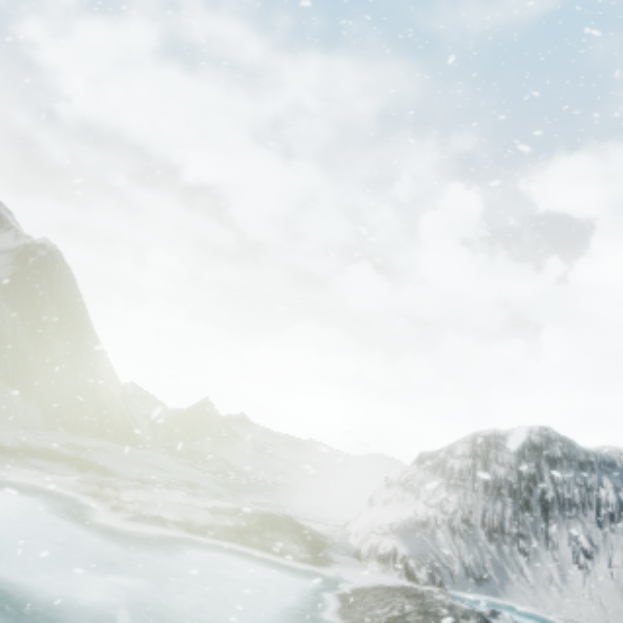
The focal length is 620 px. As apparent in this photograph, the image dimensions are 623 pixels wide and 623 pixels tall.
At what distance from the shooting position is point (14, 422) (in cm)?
2520

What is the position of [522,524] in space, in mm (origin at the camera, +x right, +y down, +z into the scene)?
(6224, 6596, 19853)

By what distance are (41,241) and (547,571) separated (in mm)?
30791

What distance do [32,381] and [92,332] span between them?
8.43 meters

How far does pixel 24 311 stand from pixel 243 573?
76.3 feet

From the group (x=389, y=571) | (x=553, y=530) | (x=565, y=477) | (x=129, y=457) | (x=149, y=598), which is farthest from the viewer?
(x=129, y=457)

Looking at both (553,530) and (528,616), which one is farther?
(553,530)

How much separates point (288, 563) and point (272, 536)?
1347 mm

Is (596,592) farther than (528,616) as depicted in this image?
Yes

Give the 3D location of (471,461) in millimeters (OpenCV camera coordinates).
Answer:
(5023, 5028, 21179)

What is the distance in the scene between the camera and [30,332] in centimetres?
3062

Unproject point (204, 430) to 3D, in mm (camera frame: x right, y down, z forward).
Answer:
(-8110, 8959, 44908)

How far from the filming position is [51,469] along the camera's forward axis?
1823 cm

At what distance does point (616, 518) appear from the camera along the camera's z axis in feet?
67.4

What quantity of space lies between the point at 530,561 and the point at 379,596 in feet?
29.9

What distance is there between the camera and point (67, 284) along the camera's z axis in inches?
1392

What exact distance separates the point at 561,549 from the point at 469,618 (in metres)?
10.4

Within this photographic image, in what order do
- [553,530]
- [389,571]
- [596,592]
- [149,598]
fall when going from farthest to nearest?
[553,530] > [596,592] > [389,571] > [149,598]

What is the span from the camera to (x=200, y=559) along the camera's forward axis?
13471mm

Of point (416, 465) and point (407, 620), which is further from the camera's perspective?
point (416, 465)

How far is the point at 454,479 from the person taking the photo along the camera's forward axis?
814 inches

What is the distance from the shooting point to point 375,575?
15830 millimetres

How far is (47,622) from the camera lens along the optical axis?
25.3 ft
